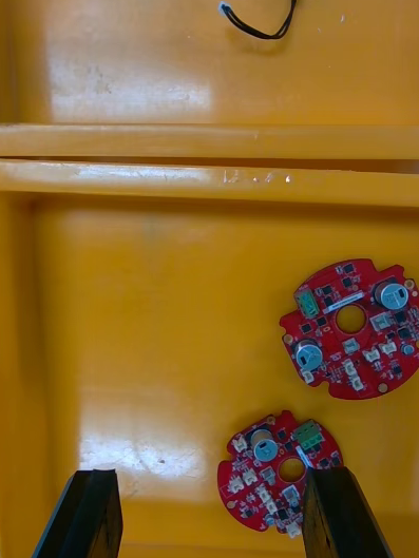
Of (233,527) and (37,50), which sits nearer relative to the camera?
(37,50)

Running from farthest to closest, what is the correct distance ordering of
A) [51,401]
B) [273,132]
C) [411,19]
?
1. [51,401]
2. [411,19]
3. [273,132]

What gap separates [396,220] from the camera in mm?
259

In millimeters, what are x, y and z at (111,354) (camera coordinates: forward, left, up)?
(288, 68, -53)

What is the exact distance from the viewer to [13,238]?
0.823 feet

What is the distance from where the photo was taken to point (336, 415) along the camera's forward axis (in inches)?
11.34

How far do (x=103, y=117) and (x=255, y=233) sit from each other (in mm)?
118

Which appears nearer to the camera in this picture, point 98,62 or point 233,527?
point 98,62

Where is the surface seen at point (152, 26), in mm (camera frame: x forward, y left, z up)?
(243, 33, 147)

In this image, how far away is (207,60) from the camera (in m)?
0.246

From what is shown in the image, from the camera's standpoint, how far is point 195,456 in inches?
11.86

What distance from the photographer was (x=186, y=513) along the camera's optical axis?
12.30 inches

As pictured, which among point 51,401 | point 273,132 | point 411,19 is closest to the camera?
point 273,132

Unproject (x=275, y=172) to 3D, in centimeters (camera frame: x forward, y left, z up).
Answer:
(19.5, -3.1, 5.0)

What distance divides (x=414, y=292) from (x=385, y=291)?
23mm

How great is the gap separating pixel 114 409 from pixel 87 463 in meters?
0.052

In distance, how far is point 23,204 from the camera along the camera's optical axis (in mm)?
260

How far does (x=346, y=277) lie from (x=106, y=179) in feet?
0.518

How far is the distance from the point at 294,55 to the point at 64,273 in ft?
0.647

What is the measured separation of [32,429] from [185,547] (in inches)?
6.01

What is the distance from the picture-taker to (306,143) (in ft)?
0.629

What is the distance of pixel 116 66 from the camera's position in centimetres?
24.9

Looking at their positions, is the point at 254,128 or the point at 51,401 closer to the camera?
the point at 254,128
